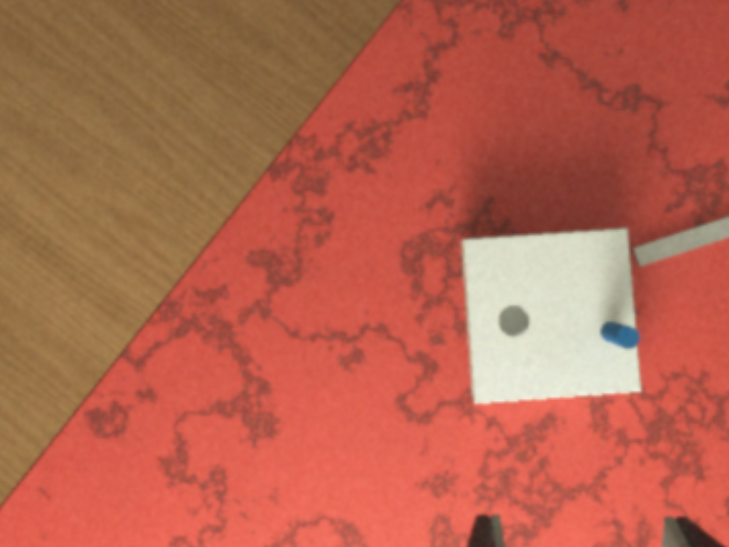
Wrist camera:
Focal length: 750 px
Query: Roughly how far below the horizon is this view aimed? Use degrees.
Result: 86
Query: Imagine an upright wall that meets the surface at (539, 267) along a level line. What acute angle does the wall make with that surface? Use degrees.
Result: 90
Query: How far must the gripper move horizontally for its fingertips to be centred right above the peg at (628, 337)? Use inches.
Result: 2.8
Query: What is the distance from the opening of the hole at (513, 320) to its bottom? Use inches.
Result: 0.4
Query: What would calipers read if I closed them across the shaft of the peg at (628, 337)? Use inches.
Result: 0.5
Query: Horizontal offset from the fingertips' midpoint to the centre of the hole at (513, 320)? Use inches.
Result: 1.3
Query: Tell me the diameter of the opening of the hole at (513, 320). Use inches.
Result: 0.7
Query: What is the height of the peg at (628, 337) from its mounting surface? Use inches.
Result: 1.4
